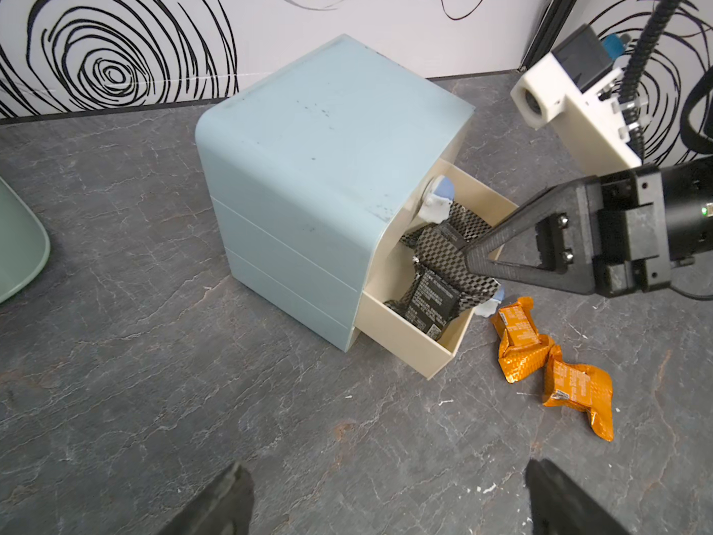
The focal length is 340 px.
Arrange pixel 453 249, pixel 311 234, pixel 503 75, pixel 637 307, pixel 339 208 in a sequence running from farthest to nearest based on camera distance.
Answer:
pixel 503 75 > pixel 637 307 > pixel 453 249 > pixel 311 234 > pixel 339 208

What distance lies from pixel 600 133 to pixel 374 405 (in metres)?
0.25

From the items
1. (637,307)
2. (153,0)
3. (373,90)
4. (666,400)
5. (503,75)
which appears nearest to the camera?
(373,90)

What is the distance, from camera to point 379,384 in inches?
12.13

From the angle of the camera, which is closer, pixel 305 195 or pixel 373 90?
pixel 305 195

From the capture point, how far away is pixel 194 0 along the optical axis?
45.2 centimetres

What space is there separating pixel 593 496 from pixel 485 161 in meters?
0.42

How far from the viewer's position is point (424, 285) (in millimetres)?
248

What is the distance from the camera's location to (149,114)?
0.46m

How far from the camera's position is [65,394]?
0.28m

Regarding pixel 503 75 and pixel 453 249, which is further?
pixel 503 75

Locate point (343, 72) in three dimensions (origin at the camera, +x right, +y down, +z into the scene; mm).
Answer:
(-8, -138, 267)

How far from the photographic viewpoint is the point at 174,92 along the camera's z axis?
50.7 centimetres

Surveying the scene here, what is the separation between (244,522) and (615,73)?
27.1 centimetres

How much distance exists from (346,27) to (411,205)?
453 mm

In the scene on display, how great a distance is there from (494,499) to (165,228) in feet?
1.29

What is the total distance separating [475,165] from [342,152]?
354 mm

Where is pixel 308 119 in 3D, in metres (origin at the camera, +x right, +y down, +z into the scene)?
(-0.030, -0.090, 0.230)

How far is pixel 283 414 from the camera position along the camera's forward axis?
0.934 ft

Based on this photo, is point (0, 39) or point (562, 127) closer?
point (562, 127)

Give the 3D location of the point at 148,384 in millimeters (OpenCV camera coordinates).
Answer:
(-165, 89, 287)

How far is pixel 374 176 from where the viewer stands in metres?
0.21

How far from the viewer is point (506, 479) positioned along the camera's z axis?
27.8 cm
